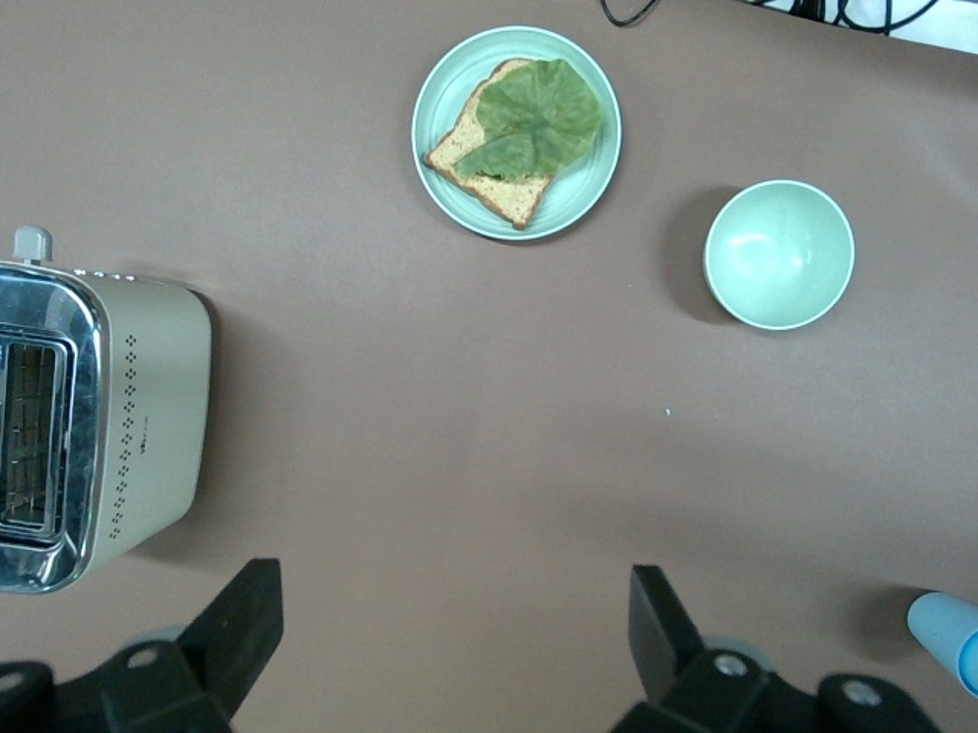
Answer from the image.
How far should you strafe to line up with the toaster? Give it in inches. 11 inches left
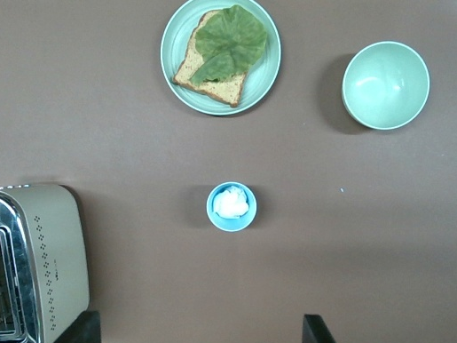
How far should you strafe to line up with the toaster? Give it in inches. 10 inches left
